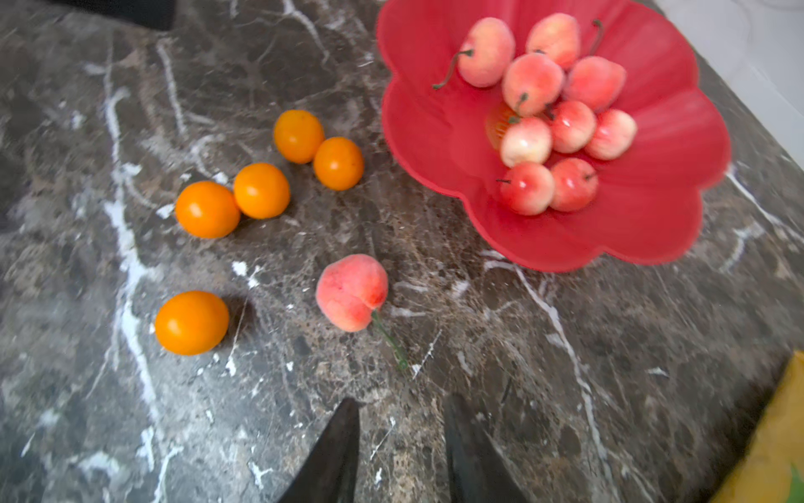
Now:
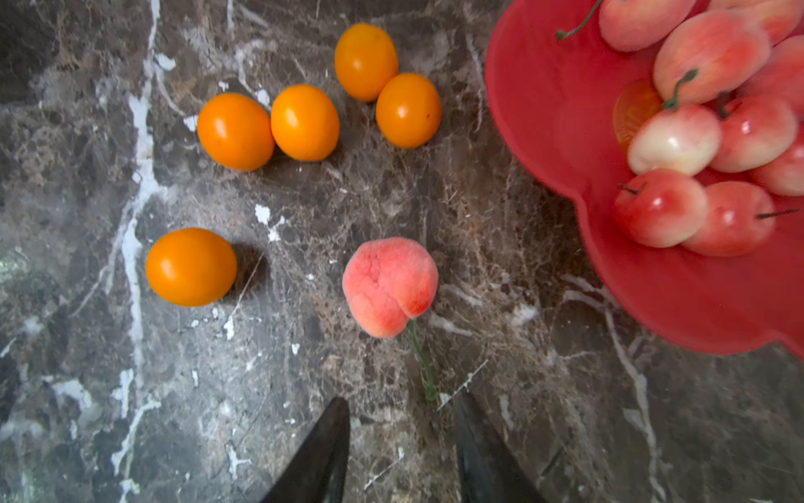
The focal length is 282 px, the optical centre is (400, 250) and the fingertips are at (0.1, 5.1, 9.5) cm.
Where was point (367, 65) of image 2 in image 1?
[300, 139]
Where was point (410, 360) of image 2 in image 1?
[383, 347]
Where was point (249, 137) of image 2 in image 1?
[220, 211]
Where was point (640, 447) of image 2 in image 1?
[564, 359]
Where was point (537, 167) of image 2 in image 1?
[430, 182]
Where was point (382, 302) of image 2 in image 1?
[349, 302]
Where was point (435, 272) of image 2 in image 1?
[383, 271]
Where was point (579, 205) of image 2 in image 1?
[464, 201]
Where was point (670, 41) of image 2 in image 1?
[506, 78]
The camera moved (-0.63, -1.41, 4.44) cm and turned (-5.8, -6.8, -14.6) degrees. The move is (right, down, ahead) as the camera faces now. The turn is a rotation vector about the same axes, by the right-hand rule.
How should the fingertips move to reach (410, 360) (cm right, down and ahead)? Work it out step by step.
In image 1: (383, 347)
Lens distortion: small
With the camera's turn undone = (383, 347) rotated by (5.8, 6.8, 14.6) degrees = (397, 313)
Parallax in y = 313 - 360 = -47 px
Pixels from centre = 313 - 250 = 63 px
Depth = (focal length * move down - pixels from centre * move ahead) / parallax = (282 * (-1.41) - 63 * 4.44) / (-47) = (-397.62 - 279.72) / (-47) = -677.34 / (-47) = 14.4 cm
Right of the camera ≈ 0.5 cm
Down from the camera ≈ 5.2 cm
Offset = (right, down, depth) - fingertips = (0.5, 5.2, 14.4) - (0.1, 5.1, 9.5) = (0.4, 0.1, 4.9) cm
Would the fingertips close on that exact spot? no
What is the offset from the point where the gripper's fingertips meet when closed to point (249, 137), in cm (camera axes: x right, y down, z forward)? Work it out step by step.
In image 1: (220, 211)
Lens distortion: small
With the camera's turn undone = (220, 211) rotated by (5.8, 6.8, 14.6) degrees = (278, 146)
Parallax in x = 278 - 249 = 29 px
Pixels from centre = 278 - 400 = -122 px
Depth = (focal length * move right - pixels from centre * move ahead) / parallax = (282 * (-0.63) - (-122) * 4.44) / 29 = (-177.66 - (-541.68)) / 29 = 364.02 / 29 = 12.6 cm
Right of the camera ≈ -6.8 cm
Down from the camera ≈ -4.7 cm
Offset = (right, down, depth) - fingertips = (-6.8, -4.7, 12.6) - (0.1, 5.1, 9.5) = (-6.9, -9.8, 3.1) cm
Would the fingertips close on that exact spot? no
